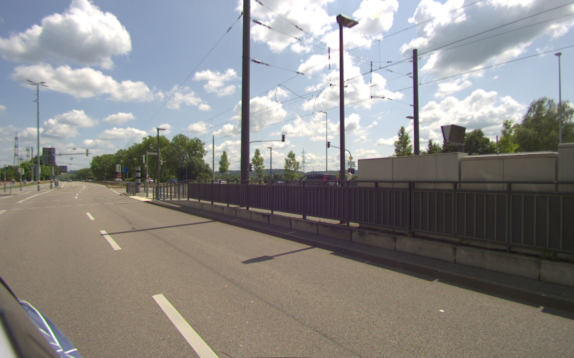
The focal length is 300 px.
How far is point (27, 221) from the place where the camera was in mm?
11368

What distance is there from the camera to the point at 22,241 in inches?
293

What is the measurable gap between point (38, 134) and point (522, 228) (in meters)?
51.5

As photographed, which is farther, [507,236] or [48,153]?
[48,153]

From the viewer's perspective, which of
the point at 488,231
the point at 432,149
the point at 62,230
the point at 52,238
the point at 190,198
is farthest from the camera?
the point at 432,149

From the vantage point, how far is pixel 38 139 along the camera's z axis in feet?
132

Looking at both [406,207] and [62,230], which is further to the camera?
[62,230]

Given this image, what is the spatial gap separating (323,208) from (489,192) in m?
3.38

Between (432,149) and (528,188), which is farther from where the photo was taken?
(432,149)

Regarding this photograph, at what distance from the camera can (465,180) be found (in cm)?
457

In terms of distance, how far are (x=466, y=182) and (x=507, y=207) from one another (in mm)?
614

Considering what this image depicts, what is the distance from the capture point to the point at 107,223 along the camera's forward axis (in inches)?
408

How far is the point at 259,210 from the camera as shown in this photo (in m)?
9.04

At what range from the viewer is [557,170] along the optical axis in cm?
374

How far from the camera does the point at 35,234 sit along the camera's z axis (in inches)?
331

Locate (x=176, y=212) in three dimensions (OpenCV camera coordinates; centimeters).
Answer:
(-481, 151, 1357)

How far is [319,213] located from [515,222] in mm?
3791

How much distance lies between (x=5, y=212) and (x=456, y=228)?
19.7 metres

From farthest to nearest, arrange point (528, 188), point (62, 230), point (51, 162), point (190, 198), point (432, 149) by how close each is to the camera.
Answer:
1. point (432, 149)
2. point (51, 162)
3. point (190, 198)
4. point (62, 230)
5. point (528, 188)

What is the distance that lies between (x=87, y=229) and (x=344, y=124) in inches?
325

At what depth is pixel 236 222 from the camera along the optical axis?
9.21 metres

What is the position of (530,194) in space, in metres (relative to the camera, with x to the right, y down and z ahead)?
(3.22, 0.21, 3.88)

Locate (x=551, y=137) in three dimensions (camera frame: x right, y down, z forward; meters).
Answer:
(40.47, -5.93, 44.96)
